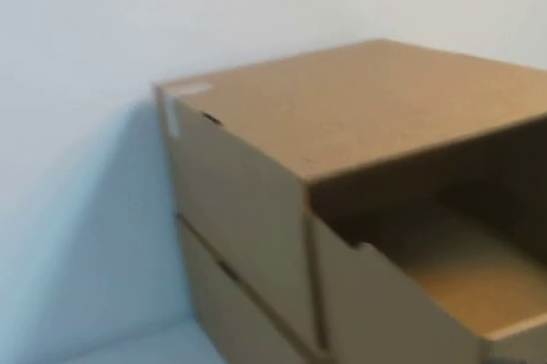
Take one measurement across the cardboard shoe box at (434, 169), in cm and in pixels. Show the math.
Actual span ~ 29.4 cm
Opposite edges: (286, 329), (528, 69)
Span in the image = sqrt((528 - 286)**2 + (329 - 69)**2) = 355 px
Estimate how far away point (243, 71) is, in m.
0.70
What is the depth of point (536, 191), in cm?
60.3
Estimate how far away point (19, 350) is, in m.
0.78
